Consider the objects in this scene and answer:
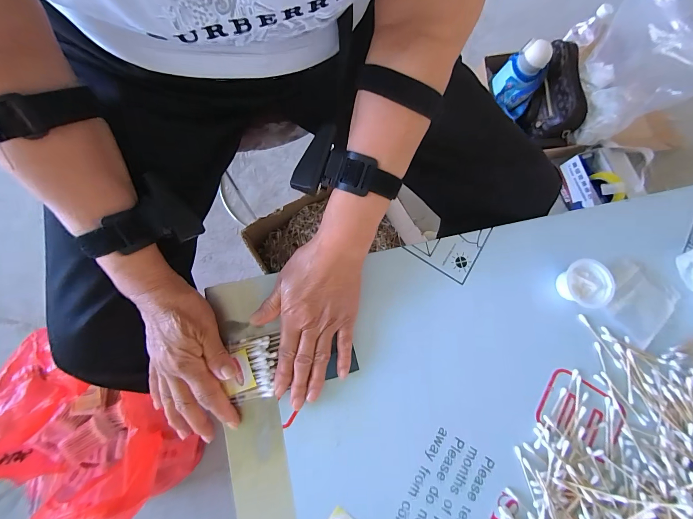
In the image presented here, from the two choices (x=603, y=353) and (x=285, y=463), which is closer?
(x=285, y=463)

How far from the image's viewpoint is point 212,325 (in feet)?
0.959

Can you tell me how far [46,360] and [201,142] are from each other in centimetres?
49.9

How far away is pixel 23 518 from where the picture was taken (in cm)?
68.6

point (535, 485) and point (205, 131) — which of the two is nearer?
point (535, 485)

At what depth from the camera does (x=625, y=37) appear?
29.95 inches

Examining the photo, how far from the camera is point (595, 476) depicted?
0.305 metres

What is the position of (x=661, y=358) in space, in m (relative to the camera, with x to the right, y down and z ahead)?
(0.359, 0.113, 0.341)

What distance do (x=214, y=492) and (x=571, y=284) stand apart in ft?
2.800

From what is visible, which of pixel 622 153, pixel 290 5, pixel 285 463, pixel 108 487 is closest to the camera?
pixel 290 5

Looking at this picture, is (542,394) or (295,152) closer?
(542,394)

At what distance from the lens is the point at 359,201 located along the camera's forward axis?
274 millimetres

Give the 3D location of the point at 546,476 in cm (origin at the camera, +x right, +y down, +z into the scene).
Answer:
(20.6, 22.3, 30.7)

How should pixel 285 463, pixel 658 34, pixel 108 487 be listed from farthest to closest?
pixel 658 34 → pixel 108 487 → pixel 285 463

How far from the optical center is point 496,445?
1.045 ft

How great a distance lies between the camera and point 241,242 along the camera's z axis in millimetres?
808

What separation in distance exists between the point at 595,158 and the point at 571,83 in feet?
0.704

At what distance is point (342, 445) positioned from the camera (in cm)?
31.5

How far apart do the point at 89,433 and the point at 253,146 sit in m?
0.631

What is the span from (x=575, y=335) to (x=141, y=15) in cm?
47.4

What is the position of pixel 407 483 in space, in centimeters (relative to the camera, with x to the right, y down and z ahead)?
(6.3, 23.1, 30.8)

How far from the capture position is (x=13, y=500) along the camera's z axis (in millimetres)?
677

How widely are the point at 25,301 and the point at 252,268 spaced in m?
0.571
